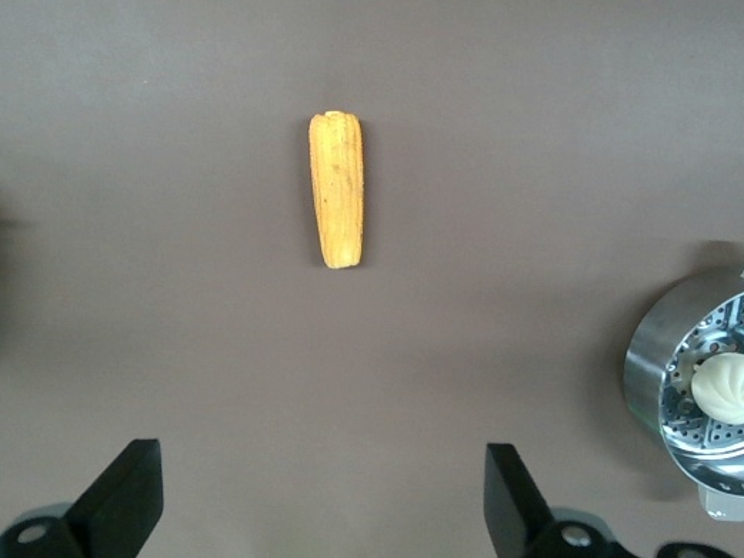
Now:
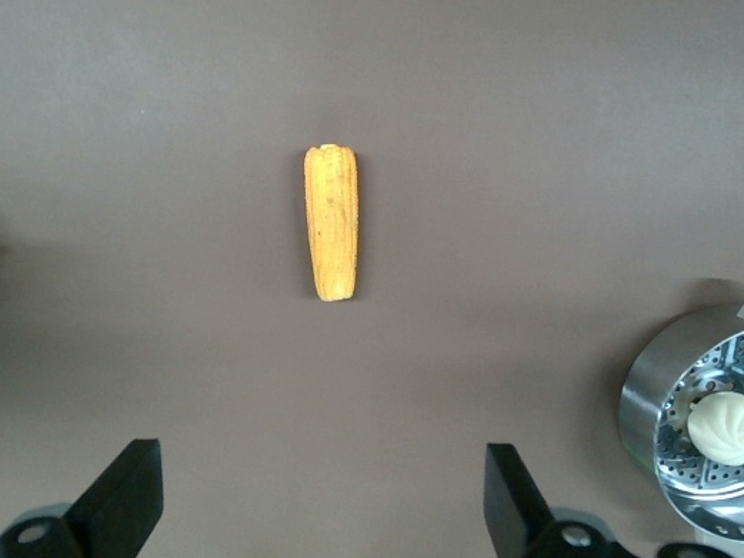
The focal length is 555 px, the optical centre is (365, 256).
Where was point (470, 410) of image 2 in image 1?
[477, 375]
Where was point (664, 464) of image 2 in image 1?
[668, 425]
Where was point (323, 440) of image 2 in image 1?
[332, 407]
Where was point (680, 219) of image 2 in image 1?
[684, 181]
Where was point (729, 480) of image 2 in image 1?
[731, 439]
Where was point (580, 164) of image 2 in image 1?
[584, 128]
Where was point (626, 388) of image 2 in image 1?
[630, 352]
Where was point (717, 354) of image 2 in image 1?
[721, 316]
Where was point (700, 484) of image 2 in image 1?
[703, 444]
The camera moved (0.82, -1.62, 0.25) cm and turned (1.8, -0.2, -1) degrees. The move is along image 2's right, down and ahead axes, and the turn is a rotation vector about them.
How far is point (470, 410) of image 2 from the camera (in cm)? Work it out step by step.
In image 1: (477, 375)
Lens distortion: small
Corrected for the turn = (477, 375) rotated by (-1.8, 0.2, 1) degrees = (478, 395)
Shift in y = 395 - 410 = -15 px
Pixels from centre = 395 - 256 = 139 px
Depth = (focal length * move down - pixels from centre * move ahead) / shift = (555 * (-1.62) - 139 * 0.25) / (-15) = (-899.1 - 34.75) / (-15) = -933.85 / (-15) = 62.3 cm
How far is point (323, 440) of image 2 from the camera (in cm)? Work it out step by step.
In image 1: (332, 407)
Lens distortion: small
Corrected for the turn = (332, 407) rotated by (-1.8, 0.2, 1) degrees = (331, 425)
Shift in y = 425 - 440 = -15 px
Pixels from centre = 425 - 256 = 169 px
Depth = (focal length * move down - pixels from centre * move ahead) / shift = (555 * (-1.62) - 169 * 0.25) / (-15) = (-899.1 - 42.25) / (-15) = -941.35 / (-15) = 62.8 cm
